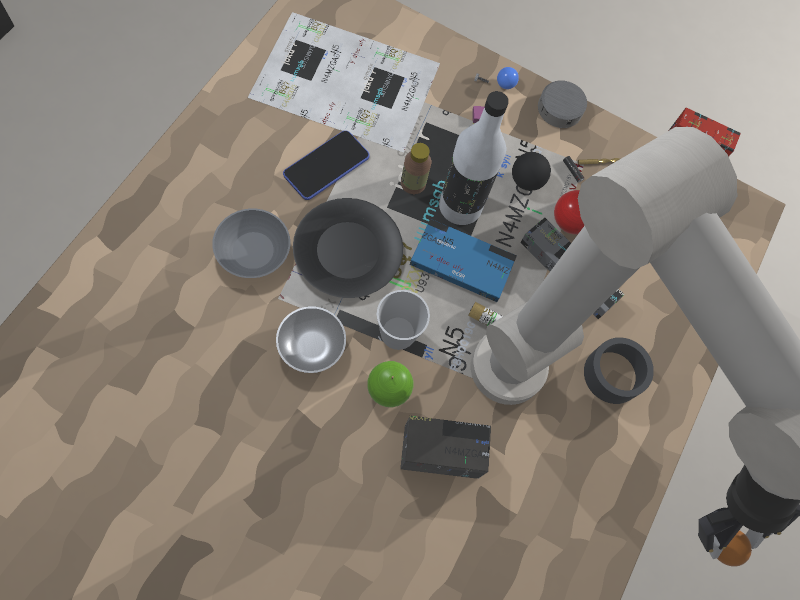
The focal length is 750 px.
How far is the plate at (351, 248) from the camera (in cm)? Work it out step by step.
Actual span ~ 17.9 cm
Edges: (293, 248), (402, 248)
Apparent span = 402 - 293 = 109 px
Distance from the camera = focal length * actual span / apparent span = 750 * 17.9 / 109 = 123.2 cm
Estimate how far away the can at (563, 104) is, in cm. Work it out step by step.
Actual span ~ 8.1 cm
Edges: (542, 94), (582, 114)
Apparent span = sqrt((582 - 542)**2 + (114 - 94)**2) = 45 px
Distance from the camera = focal length * actual span / apparent span = 750 * 8.1 / 45 = 135.0 cm
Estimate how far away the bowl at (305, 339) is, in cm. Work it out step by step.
Actual span ~ 10.7 cm
Edges: (276, 339), (345, 339)
Apparent span = 345 - 276 = 69 px
Distance from the camera = focal length * actual span / apparent span = 750 * 10.7 / 69 = 116.3 cm
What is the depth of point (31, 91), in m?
2.12
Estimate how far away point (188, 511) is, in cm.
107.5
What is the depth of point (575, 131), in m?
1.38
